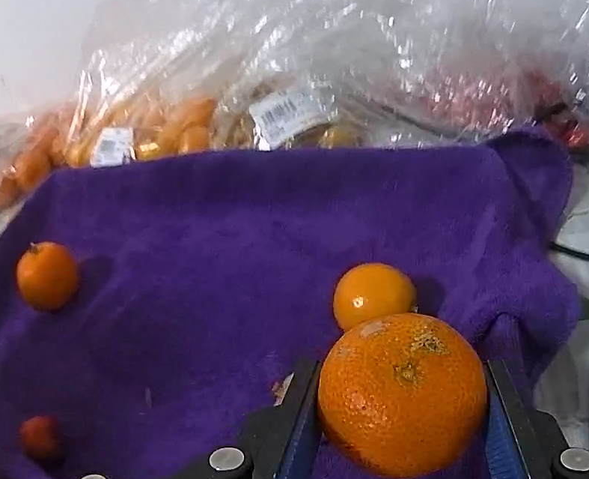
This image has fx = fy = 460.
Which has the lower depth value, the spot at (x=194, y=475) or the spot at (x=198, y=304)? Answer in a sentence.
Out of the spot at (x=194, y=475) and the spot at (x=198, y=304), closest to the camera is the spot at (x=194, y=475).
Give the depth of the spot at (x=293, y=470) relative to the camera. Answer in a sentence.
Along the camera's viewing axis, the spot at (x=293, y=470) is 3.2 inches out.
I'd like the distance from the camera to the spot at (x=352, y=142). Answer in a sentence.
From the lens, the spot at (x=352, y=142) is about 11.0 inches away.
What's the camera depth reading for the spot at (x=286, y=98)? Answer in a sentence.
The distance from the camera to the spot at (x=286, y=98) is 12.1 inches.
For this image, determine the depth of the spot at (x=314, y=262). Answer in a sentence.
In camera coordinates, the spot at (x=314, y=262) has a depth of 9.3 inches.
Camera-to-spot at (x=257, y=199) range? Answer in a sentence.
The camera is separated from the spot at (x=257, y=199) by 10.8 inches.
